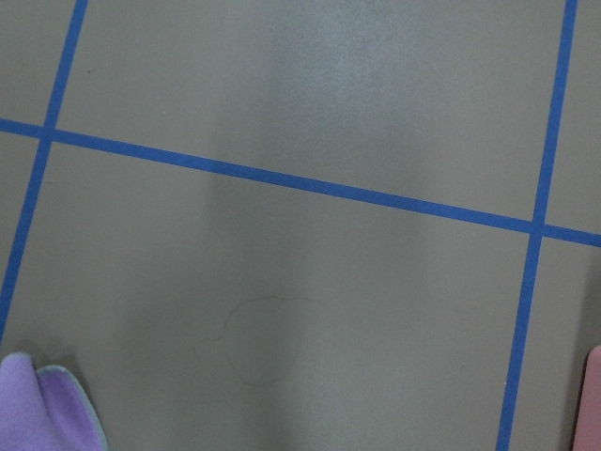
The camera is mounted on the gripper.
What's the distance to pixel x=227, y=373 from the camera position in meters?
0.333 m.

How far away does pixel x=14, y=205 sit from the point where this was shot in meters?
0.342 m.

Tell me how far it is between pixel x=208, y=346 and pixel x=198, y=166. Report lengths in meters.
0.140 m.

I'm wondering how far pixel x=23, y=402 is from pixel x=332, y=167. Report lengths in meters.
0.276 m.

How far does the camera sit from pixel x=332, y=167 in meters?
0.346 m.

